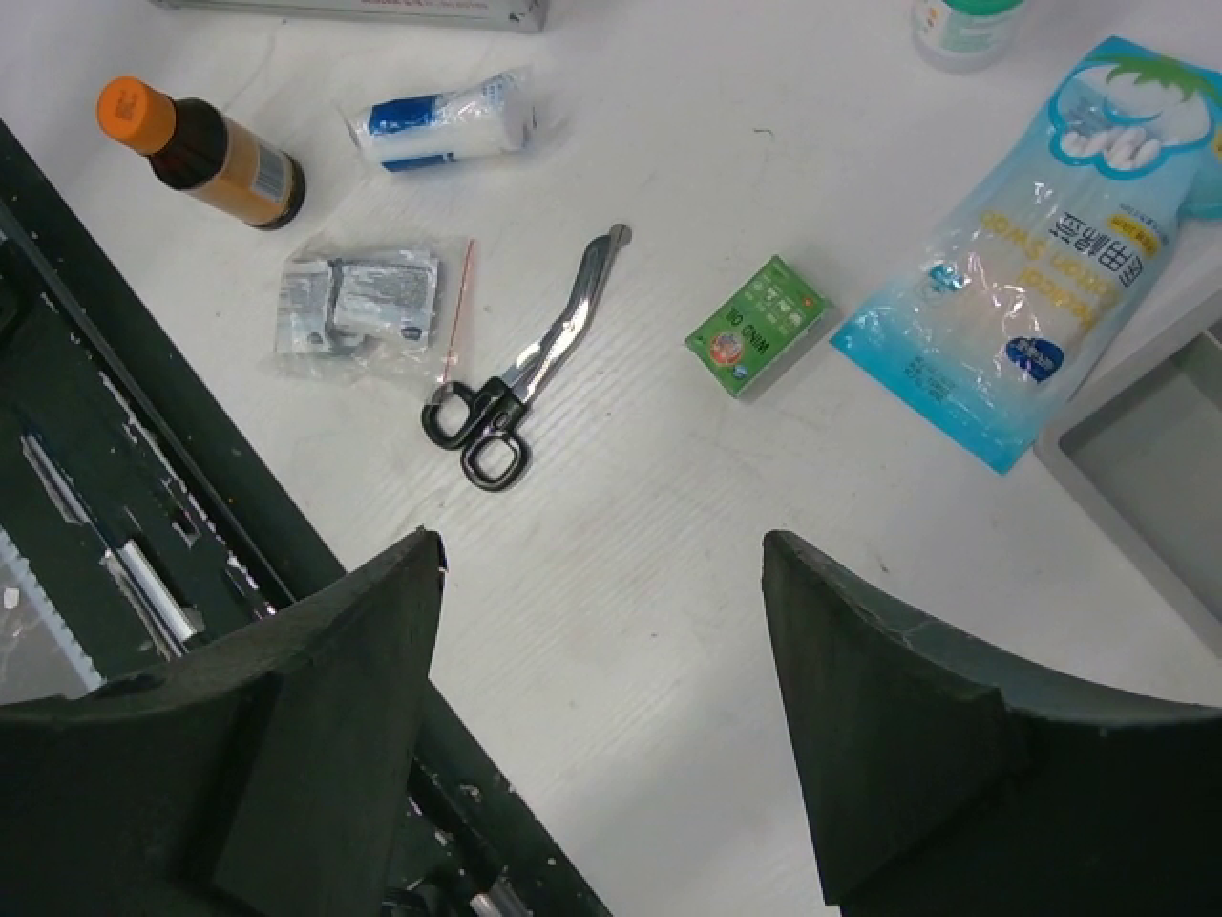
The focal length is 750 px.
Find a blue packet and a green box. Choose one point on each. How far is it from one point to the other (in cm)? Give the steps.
Blue packet: pixel (986, 335), depth: about 31.4 cm
Green box: pixel (778, 306), depth: about 32.6 cm
Offset in the image plane: about 8.7 cm
Depth offset = 32.6 - 31.4 = 1.2 cm
Straight-line distance = sqrt(offset in the image plane^2 + depth offset^2) = sqrt(8.7^2 + 1.2^2) = 8.8 cm
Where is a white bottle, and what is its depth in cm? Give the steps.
Location: (961, 37)
Edge pixels: (913, 36), (1012, 36)
Size in the image = 1012 - 913 = 99 px
True size: about 3.9 cm
Depth = focal length * true size / size in the image = 750 * 3.9 / 99 = 29.5 cm
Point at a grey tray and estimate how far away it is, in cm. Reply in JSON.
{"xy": [1135, 444], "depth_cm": 30.4}
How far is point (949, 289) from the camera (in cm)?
32.2
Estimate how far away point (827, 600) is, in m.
0.107
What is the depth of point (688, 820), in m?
0.346
